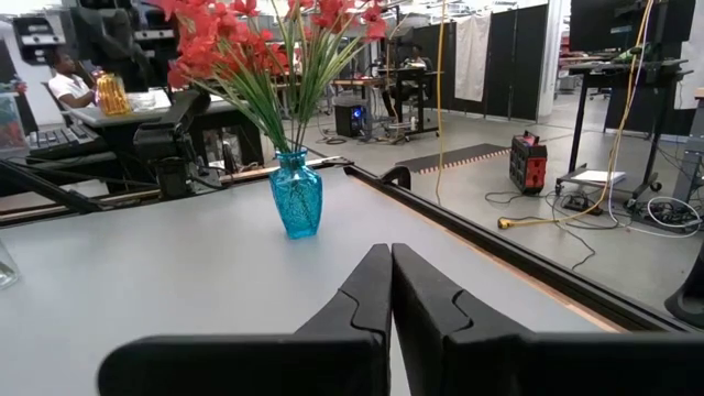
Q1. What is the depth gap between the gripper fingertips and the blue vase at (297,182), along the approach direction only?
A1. 399 mm

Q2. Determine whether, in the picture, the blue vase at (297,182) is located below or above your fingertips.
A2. above

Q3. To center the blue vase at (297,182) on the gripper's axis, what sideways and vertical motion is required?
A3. left 98 mm / down 102 mm

